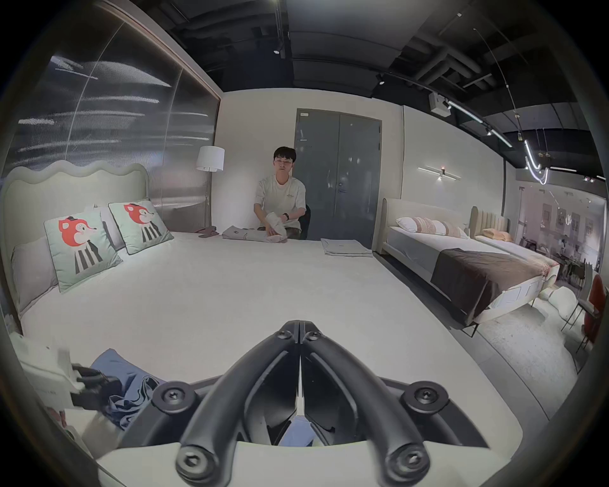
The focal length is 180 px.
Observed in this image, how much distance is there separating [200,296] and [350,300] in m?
0.50

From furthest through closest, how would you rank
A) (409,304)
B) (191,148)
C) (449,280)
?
(191,148) → (449,280) → (409,304)

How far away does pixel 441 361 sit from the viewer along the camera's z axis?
0.29 m

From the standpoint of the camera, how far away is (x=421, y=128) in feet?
7.89

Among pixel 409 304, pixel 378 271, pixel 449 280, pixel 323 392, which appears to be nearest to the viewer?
pixel 323 392

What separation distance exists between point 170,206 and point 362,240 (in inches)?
114.00

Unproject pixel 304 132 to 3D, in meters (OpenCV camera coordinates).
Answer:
(0.007, -1.767, 2.492)

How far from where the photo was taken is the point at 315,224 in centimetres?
287.0

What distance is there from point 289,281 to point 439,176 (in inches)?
139.48

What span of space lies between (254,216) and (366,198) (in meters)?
1.83

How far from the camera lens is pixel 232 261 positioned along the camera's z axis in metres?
0.82

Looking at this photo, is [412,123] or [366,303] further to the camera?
[412,123]

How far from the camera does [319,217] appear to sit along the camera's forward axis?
284.3 centimetres

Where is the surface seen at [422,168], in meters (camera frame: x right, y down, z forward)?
(2.106, -1.355, 2.599)

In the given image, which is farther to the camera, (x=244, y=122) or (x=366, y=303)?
(x=244, y=122)

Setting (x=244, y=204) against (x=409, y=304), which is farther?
(x=244, y=204)

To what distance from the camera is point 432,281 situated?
1.46 m

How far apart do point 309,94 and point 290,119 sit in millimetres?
585

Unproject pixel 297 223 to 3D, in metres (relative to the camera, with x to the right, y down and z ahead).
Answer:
(-0.061, -0.201, 1.678)

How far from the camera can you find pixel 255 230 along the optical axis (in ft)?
4.19

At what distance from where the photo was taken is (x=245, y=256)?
2.960 feet

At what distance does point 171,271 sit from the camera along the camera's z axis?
644 mm

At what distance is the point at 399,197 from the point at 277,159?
2.31 meters
